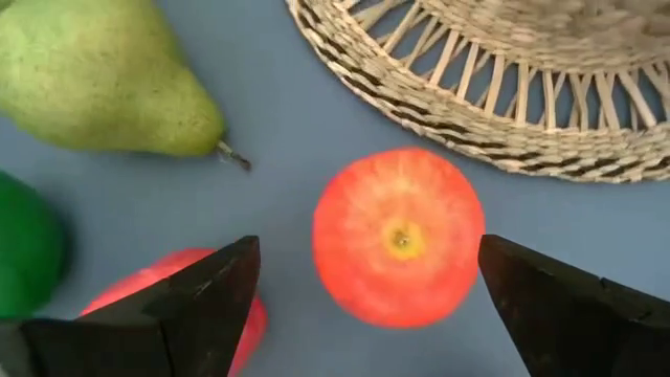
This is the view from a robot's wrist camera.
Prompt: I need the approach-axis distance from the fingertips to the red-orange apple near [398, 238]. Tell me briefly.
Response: Still 1.8 cm.

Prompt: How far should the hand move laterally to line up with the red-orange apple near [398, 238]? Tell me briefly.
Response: Just about 1.3 cm right.

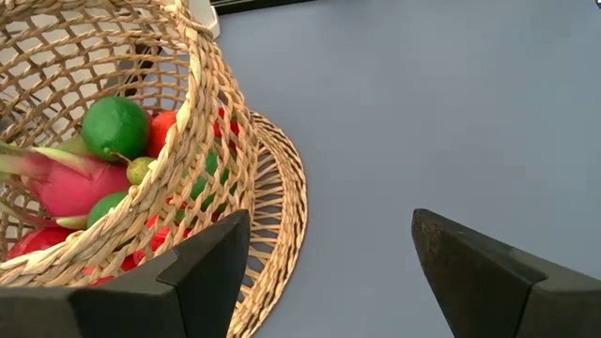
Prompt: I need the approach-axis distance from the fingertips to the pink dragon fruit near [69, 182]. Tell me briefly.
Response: Still 18.2 cm.

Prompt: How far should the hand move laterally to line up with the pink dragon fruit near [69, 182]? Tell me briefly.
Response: Just about 24.4 cm left.

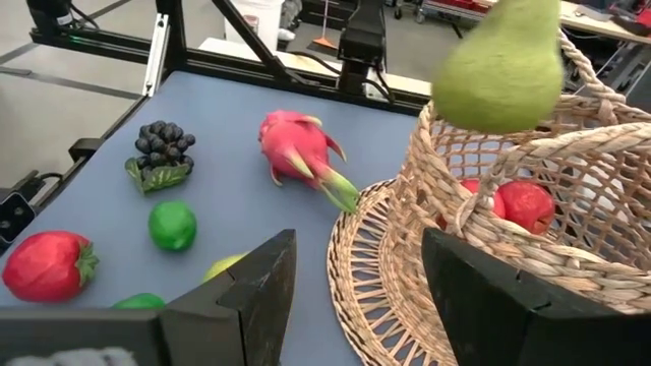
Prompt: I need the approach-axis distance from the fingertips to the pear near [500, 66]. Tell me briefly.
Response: Still 11.5 cm.

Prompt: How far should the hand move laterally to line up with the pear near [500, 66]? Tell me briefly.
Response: Just about 9.5 cm right.

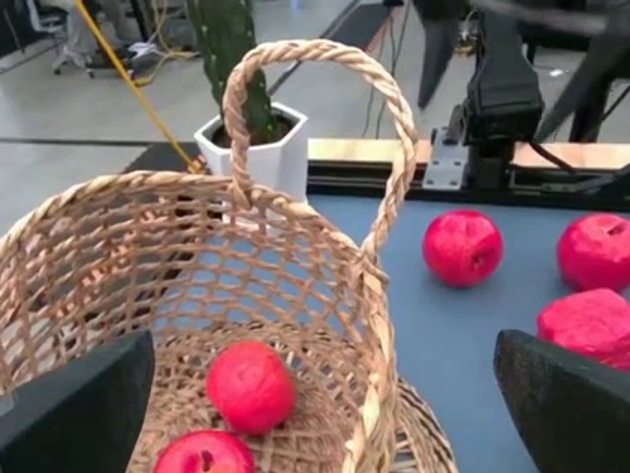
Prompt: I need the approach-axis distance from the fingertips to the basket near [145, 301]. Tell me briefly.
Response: Still 32.8 cm.

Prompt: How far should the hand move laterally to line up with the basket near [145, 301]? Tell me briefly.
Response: Just about 14.1 cm left.

